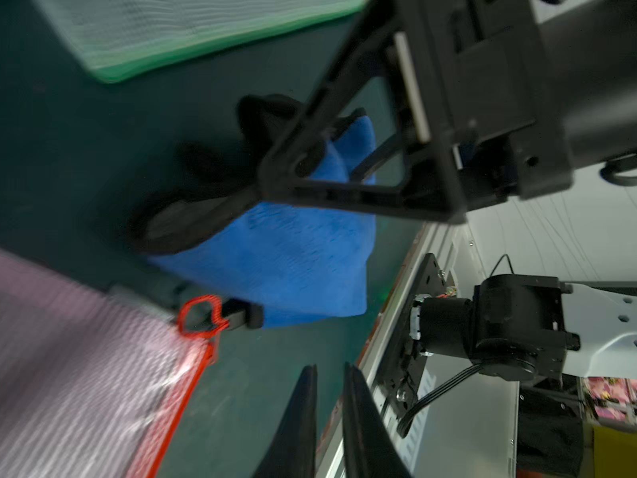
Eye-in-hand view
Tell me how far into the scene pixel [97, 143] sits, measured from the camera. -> around 13.6 centimetres
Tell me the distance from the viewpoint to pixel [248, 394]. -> around 17.6 centimetres
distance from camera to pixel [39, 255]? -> around 12.0 centimetres
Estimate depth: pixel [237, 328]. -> around 17.5 centimetres
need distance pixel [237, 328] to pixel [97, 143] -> around 11.8 centimetres
